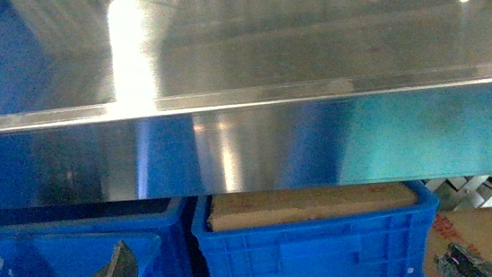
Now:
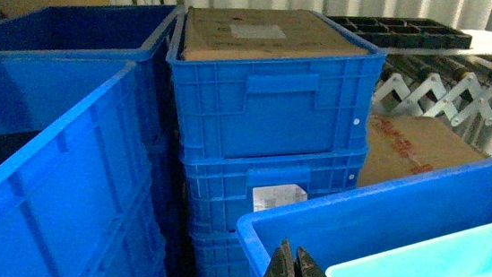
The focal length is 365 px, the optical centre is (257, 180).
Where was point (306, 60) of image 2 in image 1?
[345, 220]
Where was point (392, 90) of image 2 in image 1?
[446, 181]
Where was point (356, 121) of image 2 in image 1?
[410, 270]
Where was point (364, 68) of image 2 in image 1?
[413, 220]
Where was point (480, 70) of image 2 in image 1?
out of view
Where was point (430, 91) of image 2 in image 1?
[490, 179]
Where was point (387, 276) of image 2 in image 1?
out of view
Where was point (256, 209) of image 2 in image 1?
out of view
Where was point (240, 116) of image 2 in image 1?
out of view
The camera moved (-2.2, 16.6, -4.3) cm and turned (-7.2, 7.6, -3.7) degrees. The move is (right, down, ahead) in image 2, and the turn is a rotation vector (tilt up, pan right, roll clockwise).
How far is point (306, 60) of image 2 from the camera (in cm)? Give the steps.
Same point in image 1: (345, 220)
Lens distortion: small
Corrected for the turn = (345, 220) rotated by (7.2, -7.6, 3.7) degrees = (293, 177)
Shift in y = 177 − 60 = 117 px
Pixels from centre = 177 − 180 = -3 px
Depth = (focal length × move down − pixels from centre × move ahead) / shift = (365 × 16.6 − (-3) × (-4.3)) / 117 = (6059 − 12.9) / 117 = 6046.1 / 117 = 51.7 cm
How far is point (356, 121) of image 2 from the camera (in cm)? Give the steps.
Same point in image 1: (410, 270)
Lens distortion: small
Corrected for the turn = (410, 270) rotated by (7.2, -7.6, 3.7) degrees = (349, 227)
Shift in y = 227 − 121 = 106 px
Pixels from centre = 227 − 180 = 47 px
Depth = (focal length × move down − pixels from centre × move ahead) / shift = (365 × 16.6 − 47 × (-4.3)) / 106 = (6059 − (-202.1)) / 106 = 6261.1 / 106 = 59.1 cm
